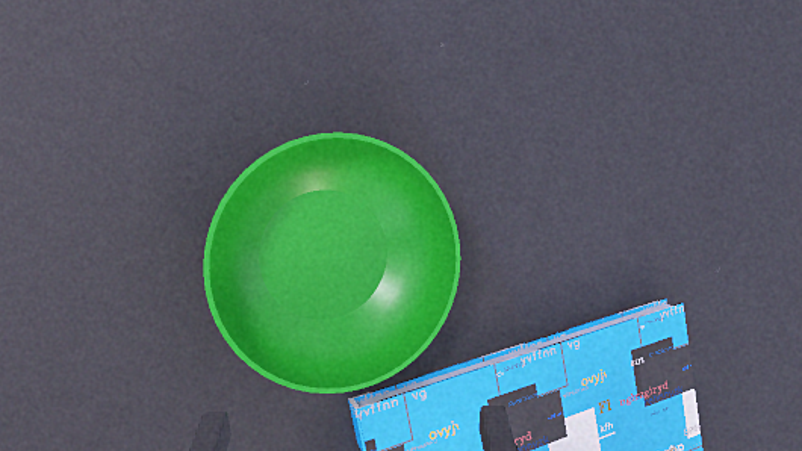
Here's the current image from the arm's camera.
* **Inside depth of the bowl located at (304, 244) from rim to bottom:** 0.026 metres
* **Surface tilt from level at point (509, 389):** 0°
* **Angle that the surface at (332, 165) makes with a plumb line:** 51°
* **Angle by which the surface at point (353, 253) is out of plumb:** 90°
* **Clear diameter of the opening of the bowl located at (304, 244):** 0.086 metres
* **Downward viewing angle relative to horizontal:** 70°
